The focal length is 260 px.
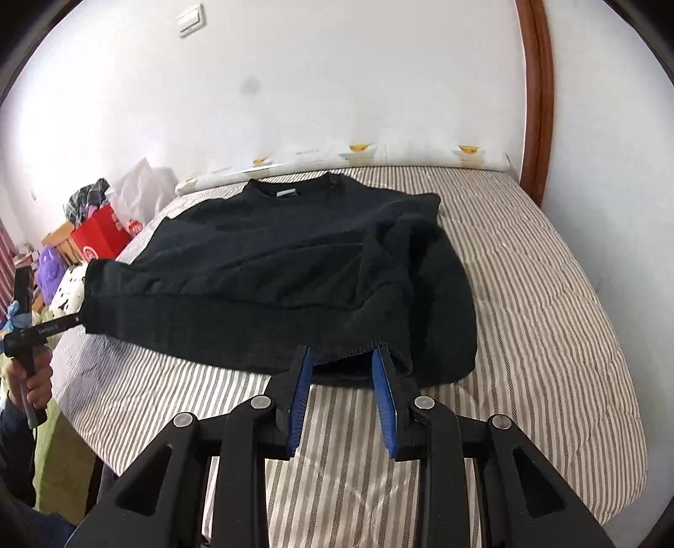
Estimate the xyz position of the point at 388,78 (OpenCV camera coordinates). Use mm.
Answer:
(101, -450, 424)

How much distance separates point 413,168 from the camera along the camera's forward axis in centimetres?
50.8

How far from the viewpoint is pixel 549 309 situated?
221mm

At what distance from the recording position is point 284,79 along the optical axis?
45.0cm

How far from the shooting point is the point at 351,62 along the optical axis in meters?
0.408

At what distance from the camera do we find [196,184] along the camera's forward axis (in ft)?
2.022

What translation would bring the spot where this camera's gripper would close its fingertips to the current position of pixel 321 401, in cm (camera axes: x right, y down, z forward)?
(-1.7, 5.5, 6.6)

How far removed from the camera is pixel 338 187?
409 millimetres

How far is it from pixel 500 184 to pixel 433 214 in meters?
0.259

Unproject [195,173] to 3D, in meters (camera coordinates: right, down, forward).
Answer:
(-0.437, -0.342, 0.642)

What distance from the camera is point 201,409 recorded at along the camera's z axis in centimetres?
19.6

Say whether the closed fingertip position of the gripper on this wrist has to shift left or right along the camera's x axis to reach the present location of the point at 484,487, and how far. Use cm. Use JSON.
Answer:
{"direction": "right", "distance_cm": 3.8}

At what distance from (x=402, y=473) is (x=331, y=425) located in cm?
6.5

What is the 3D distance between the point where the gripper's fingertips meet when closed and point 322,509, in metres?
0.118

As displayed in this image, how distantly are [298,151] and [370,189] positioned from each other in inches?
11.22

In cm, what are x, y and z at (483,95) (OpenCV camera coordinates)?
(31.8, -42.9, 39.9)

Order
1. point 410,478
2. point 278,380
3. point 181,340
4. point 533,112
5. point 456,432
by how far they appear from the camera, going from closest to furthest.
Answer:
point 456,432
point 278,380
point 410,478
point 181,340
point 533,112

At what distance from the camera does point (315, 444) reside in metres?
0.170

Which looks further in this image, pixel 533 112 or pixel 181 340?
pixel 533 112

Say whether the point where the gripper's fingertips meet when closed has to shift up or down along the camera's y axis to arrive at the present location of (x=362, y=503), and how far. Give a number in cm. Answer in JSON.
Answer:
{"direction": "down", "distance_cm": 11.1}

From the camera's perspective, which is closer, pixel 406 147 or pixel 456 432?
pixel 456 432

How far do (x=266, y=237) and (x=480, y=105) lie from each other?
542 millimetres

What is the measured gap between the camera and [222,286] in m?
0.223

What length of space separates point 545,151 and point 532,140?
1.58 inches

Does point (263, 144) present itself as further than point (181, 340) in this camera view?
Yes

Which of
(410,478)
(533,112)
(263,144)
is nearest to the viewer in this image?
(410,478)

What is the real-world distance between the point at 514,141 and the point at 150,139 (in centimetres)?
103.4
